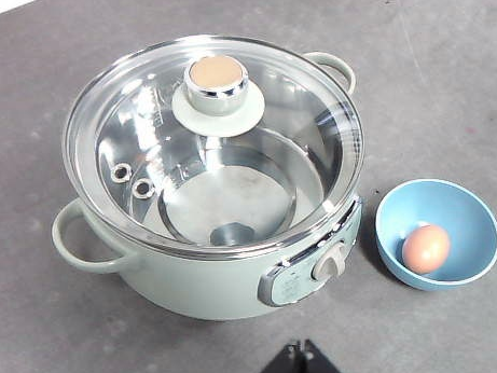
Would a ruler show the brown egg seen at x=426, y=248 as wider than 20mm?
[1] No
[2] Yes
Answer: 2
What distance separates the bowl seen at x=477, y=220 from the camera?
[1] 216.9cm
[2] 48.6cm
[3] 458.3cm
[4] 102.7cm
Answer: 2
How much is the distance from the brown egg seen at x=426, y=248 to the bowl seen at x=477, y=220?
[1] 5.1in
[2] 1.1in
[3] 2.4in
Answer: 3
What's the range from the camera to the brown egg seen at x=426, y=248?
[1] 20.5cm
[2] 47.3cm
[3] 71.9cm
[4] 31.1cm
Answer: 2
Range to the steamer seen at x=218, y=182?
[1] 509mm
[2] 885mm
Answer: 1
